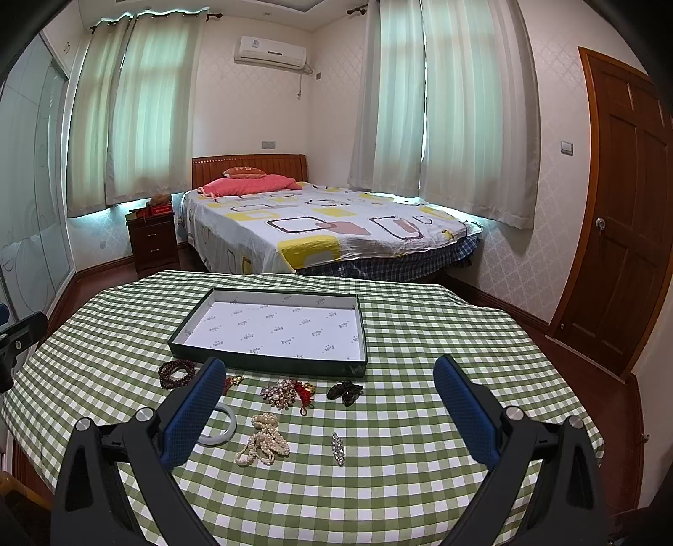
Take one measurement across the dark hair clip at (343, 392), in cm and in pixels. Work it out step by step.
Physical span ≈ 4.1 cm
Endpoints: (331, 387), (358, 398)
Span in pixels = √((358 - 331)² + (398 - 387)²) = 29 px
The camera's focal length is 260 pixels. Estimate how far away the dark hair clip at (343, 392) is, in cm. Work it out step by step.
Distance = focal length · physical span / span in pixels = 260 · 4.1 / 29 = 36.8 cm
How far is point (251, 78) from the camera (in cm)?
207.7
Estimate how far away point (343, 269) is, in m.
0.874
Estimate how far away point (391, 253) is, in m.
1.024
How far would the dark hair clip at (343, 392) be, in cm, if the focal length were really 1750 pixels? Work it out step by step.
Distance = focal length · physical span / span in pixels = 1750 · 4.1 / 29 = 247.4 cm
